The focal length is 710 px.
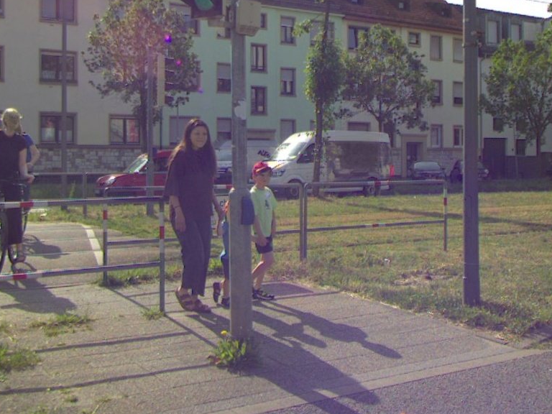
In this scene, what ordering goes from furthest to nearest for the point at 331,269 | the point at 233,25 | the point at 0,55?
1. the point at 0,55
2. the point at 331,269
3. the point at 233,25

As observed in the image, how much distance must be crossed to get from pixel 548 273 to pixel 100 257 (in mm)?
5014

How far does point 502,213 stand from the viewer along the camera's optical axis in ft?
49.9

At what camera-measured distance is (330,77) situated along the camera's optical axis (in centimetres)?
1977

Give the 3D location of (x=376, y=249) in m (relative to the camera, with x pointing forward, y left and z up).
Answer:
(9.27, -1.28, -0.50)

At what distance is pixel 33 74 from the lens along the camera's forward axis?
35.4 meters

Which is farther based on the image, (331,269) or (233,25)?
(331,269)

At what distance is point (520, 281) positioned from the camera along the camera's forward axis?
7.17m

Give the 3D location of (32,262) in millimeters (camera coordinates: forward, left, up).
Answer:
(8199, 2852, -618)

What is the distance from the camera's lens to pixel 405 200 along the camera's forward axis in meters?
18.7

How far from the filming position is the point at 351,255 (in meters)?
8.86

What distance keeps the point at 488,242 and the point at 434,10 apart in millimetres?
45271

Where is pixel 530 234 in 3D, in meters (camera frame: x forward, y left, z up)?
(11.43, -3.97, -0.39)

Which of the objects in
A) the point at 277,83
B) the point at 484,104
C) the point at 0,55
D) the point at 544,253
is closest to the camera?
the point at 544,253

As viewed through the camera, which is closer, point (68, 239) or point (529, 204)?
point (68, 239)

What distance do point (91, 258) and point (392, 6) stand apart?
148 ft

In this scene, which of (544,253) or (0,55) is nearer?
(544,253)

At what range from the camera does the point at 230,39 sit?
4917mm

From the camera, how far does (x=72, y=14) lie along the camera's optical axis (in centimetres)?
3626

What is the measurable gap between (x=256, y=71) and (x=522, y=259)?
3523 centimetres

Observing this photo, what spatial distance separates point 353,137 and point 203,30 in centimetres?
1693

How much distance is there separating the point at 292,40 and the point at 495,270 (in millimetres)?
37888

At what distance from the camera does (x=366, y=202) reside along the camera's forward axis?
17674 millimetres
